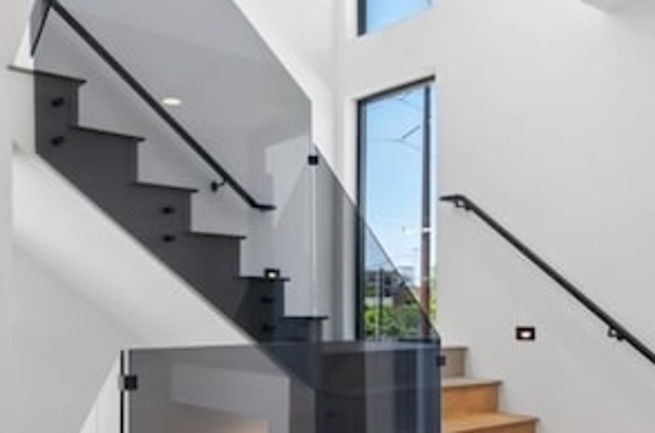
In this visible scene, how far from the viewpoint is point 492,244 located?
4.73 metres

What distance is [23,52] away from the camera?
133 inches

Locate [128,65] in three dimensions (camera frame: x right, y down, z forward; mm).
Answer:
(-949, -710, 3651)

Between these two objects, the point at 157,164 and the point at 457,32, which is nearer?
the point at 157,164

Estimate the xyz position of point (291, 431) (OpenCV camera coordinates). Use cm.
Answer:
(-15, 92, 309)

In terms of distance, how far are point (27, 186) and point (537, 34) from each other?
3.05 m

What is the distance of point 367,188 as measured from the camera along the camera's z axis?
619 cm

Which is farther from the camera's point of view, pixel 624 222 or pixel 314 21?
pixel 314 21

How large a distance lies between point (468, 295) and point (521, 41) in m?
1.62

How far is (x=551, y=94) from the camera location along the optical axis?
449cm

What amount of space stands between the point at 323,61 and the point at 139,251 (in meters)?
3.07

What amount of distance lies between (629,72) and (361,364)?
7.18ft

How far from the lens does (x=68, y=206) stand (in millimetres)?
3820

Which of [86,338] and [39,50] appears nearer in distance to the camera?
[39,50]

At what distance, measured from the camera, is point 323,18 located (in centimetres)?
641

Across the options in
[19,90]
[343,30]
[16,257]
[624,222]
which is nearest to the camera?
[19,90]

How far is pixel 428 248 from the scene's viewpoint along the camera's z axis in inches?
215

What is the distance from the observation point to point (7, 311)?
304 centimetres

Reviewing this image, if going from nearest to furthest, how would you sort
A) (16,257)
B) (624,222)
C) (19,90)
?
(19,90) < (624,222) < (16,257)

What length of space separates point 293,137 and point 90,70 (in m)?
1.04

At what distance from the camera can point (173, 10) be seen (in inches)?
149

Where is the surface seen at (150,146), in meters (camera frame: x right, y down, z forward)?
(-0.86, -0.33, 3.69)

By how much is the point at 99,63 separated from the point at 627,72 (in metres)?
2.73
